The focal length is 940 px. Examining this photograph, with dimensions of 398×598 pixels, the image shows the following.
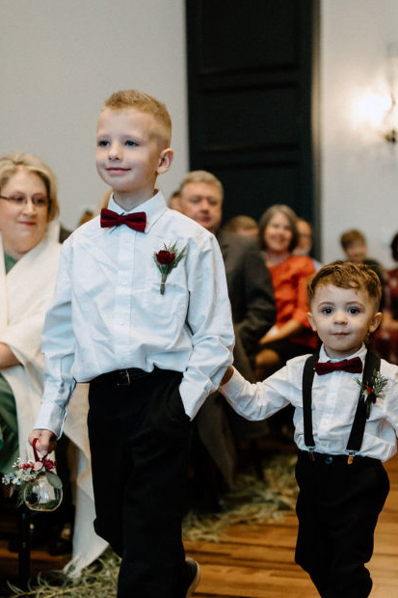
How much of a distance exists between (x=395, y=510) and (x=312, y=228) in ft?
12.3

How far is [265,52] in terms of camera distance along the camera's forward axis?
7708 mm

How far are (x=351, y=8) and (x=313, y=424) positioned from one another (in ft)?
19.7

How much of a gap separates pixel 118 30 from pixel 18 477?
670 centimetres

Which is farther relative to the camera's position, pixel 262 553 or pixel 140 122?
pixel 262 553

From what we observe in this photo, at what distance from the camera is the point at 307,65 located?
7556 mm

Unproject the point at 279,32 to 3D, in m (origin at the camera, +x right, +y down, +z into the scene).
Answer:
(0.65, -2.14, 7.65)

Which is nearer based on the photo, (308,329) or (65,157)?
(308,329)

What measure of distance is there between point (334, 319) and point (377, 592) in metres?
1.21

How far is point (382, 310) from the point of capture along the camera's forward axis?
23.3 ft

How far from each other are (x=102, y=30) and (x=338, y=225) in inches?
110

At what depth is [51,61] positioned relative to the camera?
8.70 m

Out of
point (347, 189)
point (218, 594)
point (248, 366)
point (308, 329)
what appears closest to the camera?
point (218, 594)

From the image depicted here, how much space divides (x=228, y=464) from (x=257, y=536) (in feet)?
1.15

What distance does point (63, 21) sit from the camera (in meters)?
8.66

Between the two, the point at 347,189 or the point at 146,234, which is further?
the point at 347,189

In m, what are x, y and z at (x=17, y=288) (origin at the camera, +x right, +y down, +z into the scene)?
(-0.62, -0.03, 3.27)

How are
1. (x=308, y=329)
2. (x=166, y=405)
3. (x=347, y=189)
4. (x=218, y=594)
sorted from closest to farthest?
(x=166, y=405) < (x=218, y=594) < (x=308, y=329) < (x=347, y=189)

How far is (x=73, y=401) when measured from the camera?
317cm

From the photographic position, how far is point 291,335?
5.25 meters

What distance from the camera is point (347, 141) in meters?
7.65

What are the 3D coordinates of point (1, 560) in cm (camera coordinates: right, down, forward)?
(-73, 97, 347)

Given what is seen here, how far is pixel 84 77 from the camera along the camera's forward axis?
8.59 metres
